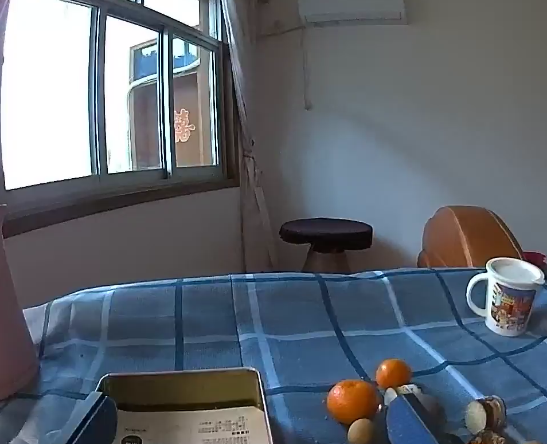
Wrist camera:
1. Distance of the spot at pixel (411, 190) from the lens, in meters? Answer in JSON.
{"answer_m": 2.50}
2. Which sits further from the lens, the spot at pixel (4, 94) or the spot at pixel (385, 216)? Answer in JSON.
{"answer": "spot at pixel (385, 216)"}
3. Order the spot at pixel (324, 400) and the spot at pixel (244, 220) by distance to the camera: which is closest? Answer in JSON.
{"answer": "spot at pixel (324, 400)"}
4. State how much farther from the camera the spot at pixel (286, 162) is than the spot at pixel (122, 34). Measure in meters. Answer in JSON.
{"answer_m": 1.24}
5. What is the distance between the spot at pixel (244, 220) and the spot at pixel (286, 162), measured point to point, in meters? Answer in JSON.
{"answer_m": 0.59}
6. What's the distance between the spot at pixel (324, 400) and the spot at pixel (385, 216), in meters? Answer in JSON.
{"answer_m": 2.43}
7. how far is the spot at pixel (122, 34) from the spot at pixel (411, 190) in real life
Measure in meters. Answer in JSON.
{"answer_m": 2.15}
